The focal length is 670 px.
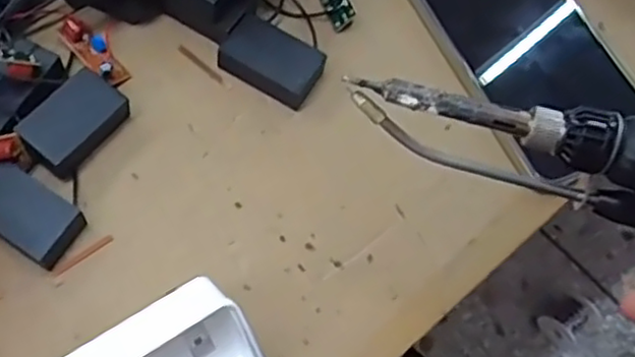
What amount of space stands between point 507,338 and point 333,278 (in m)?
0.881

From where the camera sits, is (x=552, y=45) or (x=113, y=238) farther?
(x=552, y=45)

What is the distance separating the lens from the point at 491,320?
1.125 meters

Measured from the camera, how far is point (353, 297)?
0.311 m

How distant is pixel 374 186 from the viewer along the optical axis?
1.091 ft

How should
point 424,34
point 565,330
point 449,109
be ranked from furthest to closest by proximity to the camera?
point 565,330
point 424,34
point 449,109

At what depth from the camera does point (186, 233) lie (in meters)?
0.313

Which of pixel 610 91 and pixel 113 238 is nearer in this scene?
pixel 113 238

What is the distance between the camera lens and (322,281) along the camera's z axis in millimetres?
312

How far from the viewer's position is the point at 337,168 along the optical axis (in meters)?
0.336

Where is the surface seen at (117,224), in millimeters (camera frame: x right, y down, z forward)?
(-94, 22, 310)

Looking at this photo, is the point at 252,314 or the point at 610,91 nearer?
the point at 252,314

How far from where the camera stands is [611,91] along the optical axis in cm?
35.9

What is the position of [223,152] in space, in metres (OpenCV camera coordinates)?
(-0.046, -0.013, 0.328)

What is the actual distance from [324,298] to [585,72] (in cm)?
18.1

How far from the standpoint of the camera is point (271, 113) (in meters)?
0.341

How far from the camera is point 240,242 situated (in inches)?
12.38

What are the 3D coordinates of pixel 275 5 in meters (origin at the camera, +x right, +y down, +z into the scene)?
(-0.023, -0.093, 0.358)

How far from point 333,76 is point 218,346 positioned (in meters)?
0.149

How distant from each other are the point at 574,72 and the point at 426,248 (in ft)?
0.408

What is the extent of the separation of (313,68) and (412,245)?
9.8 cm

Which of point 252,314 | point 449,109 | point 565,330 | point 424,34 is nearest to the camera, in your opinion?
point 449,109
